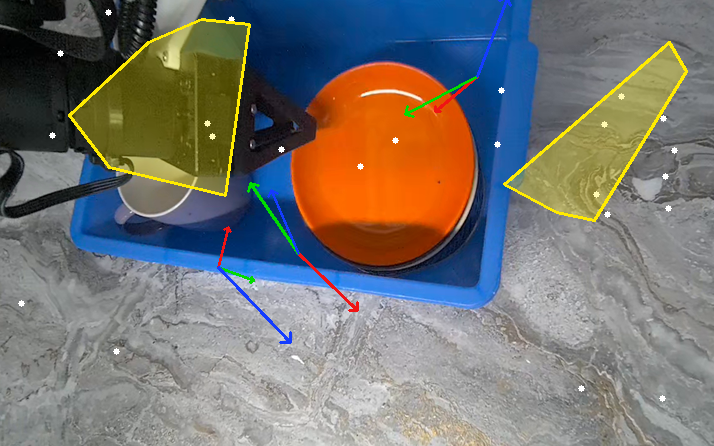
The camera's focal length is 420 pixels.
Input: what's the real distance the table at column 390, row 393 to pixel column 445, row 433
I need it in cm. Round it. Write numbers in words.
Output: Six centimetres.
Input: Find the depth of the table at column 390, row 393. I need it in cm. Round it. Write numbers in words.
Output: Thirty-six centimetres.
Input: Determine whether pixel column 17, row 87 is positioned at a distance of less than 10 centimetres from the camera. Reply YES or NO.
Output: NO.
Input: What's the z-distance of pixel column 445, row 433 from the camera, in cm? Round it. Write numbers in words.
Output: Thirty-three centimetres.
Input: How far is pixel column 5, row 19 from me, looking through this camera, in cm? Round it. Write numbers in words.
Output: Twenty-one centimetres.
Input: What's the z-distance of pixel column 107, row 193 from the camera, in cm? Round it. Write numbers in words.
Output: Forty centimetres.
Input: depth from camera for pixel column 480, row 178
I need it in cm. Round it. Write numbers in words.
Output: Thirty-five centimetres.
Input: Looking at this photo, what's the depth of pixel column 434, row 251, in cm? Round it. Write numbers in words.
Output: Thirty-three centimetres.
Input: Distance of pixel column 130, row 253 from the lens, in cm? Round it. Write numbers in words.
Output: Thirty-six centimetres.
